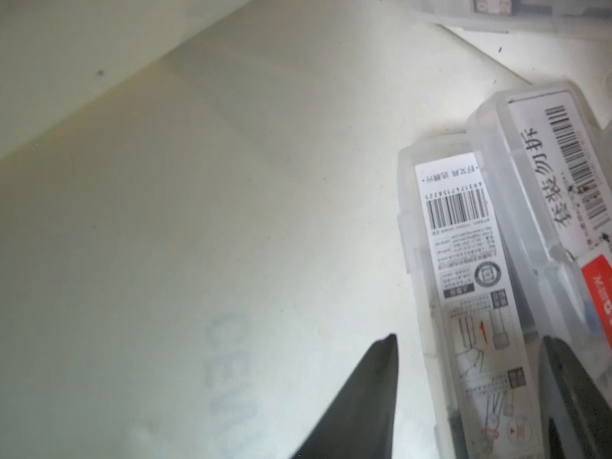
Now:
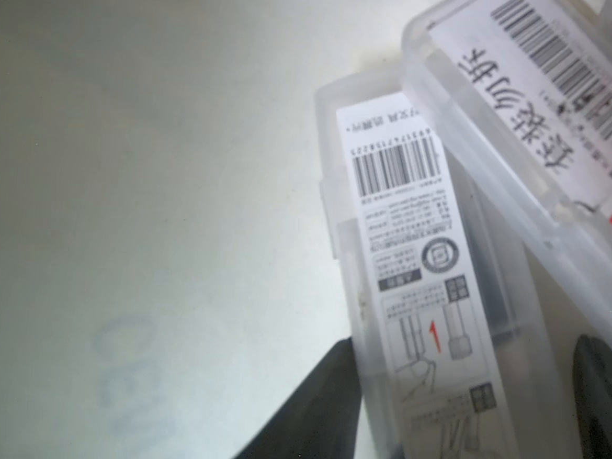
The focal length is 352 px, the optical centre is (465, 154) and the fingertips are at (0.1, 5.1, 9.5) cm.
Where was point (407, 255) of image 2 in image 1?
[464, 273]
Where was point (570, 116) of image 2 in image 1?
[574, 195]
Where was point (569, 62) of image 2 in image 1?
[581, 161]
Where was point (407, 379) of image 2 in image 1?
[463, 362]
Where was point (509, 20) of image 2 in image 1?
[554, 119]
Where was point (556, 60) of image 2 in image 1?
[574, 157]
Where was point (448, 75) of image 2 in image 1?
[513, 138]
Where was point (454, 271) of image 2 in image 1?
[497, 286]
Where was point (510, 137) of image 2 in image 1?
[539, 194]
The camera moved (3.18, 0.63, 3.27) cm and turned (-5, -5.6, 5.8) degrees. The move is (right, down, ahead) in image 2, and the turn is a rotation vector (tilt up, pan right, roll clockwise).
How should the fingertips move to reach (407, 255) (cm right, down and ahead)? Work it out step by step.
Match in image 1: (464, 273)
Lens distortion: small
Corrected for the turn = (464, 273) rotated by (5, 5.6, -5.8) degrees = (508, 238)
Disparity in x = 508 − 407 = 101 px
Pixels from centre = 508 − 465 = 43 px
Depth = (focal length × move right − pixels from centre × move ahead) / disparity = (352 × 3.18 − 43 × 3.27) / 101 = (1119.36 − 140.61) / 101 = 978.75 / 101 = 9.7 cm
Right of the camera ≈ -1.6 cm
Down from the camera ≈ 2.6 cm
From the fingertips = (right, down, depth) − fingertips = (-1.6, 2.6, 9.7) − (0.1, 5.1, 9.5) = (-1.7, -2.5, 0.2) cm
Between the fingers? no
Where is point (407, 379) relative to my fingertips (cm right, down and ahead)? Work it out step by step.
Match in image 1: (463, 362)
Lens distortion: small
Corrected for the turn = (463, 362) rotated by (5, 5.6, -5.8) degrees = (516, 321)
Disparity in x = 516 − 407 = 109 px
Pixels from centre = 516 − 465 = 51 px
Depth = (focal length × move right − pixels from centre × move ahead) / disparity = (352 × 3.18 − 51 × 3.27) / 109 = (1119.36 − 166.77) / 109 = 952.59 / 109 = 8.7 cm
Right of the camera ≈ -1.4 cm
Down from the camera ≈ 5.2 cm
From the fingertips = (right, down, depth) − fingertips = (-1.4, 5.2, 8.7) − (0.1, 5.1, 9.5) = (-1.5, 0.1, -0.8) cm
Between the fingers? yes
